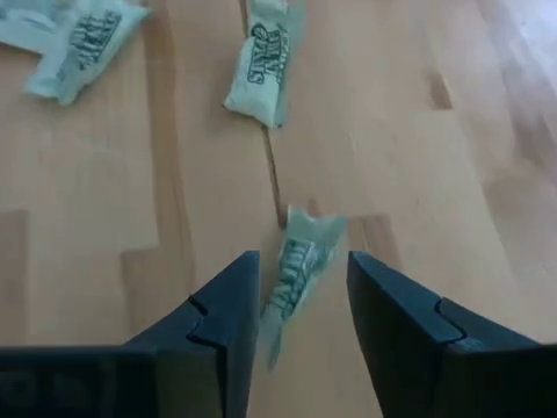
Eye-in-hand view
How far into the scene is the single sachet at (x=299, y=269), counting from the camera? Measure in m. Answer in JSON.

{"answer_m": 0.129}

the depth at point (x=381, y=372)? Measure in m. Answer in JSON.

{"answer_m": 0.086}

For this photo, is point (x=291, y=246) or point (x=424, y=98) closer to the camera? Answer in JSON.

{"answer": "point (x=291, y=246)"}

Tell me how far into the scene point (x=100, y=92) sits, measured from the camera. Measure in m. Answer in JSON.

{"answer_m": 0.148}

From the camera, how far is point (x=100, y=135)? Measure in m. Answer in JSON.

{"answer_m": 0.142}

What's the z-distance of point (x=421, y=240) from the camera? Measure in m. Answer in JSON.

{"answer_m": 0.145}

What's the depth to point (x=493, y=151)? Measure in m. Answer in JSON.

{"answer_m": 0.162}

